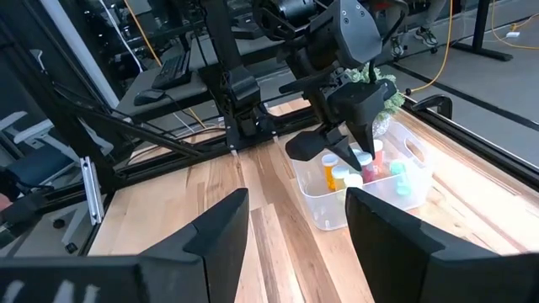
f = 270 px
In the image, the sideways direction away from the white round cap at pixel (352,179) for the gripper is left.
The correct sideways move for the gripper to line up with the green plant at pixel (358,76) is to the right.
Gripper direction (vertical, image) to get closer to the green plant at pixel (358,76): up.
